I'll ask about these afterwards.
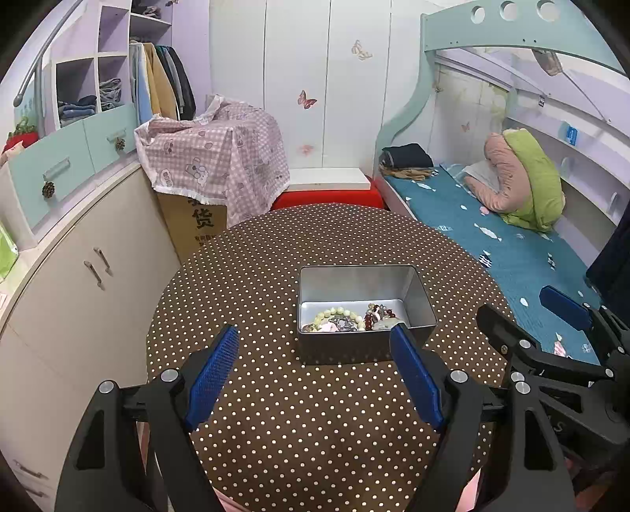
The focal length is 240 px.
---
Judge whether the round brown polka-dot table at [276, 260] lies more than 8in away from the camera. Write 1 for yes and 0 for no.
1

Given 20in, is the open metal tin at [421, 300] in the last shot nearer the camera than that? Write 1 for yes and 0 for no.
1

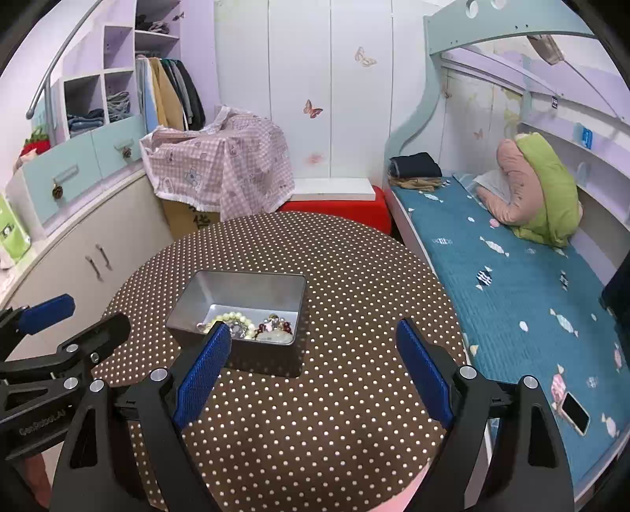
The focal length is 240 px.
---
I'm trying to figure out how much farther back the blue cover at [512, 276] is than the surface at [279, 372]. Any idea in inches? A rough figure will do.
19in, approximately.

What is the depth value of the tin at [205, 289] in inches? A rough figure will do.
12in, roughly.

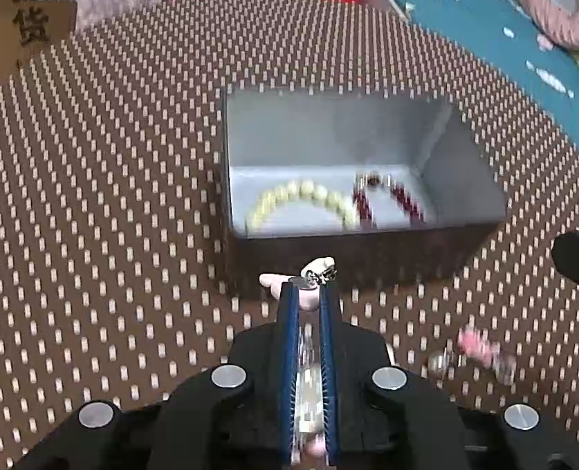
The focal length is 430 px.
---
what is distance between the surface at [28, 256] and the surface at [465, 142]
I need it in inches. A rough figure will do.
~11in

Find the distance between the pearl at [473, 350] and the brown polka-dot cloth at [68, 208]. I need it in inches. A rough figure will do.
It comes to 10in.

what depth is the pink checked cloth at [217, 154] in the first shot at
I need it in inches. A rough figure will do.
32in or so.

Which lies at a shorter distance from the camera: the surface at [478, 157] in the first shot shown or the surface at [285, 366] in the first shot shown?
The nearer one is the surface at [285, 366] in the first shot shown.

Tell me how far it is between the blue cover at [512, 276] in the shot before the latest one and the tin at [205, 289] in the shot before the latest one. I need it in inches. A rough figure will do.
roughly 42in

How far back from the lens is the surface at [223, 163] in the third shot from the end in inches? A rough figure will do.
33in from the camera.

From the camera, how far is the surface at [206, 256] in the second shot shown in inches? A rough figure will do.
17in from the camera.

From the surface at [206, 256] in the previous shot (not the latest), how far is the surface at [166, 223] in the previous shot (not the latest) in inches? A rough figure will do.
The distance is about 36in.

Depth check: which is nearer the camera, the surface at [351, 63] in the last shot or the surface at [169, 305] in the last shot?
The surface at [169, 305] in the last shot, by the look of it.

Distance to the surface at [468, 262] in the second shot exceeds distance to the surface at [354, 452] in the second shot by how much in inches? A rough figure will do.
26in behind.

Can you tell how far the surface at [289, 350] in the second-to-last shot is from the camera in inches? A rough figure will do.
About 8in.

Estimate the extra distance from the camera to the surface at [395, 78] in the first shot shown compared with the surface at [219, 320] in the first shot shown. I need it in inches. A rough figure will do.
by 36in

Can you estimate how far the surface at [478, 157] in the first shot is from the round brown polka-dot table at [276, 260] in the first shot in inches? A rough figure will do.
About 80in, straight-line.

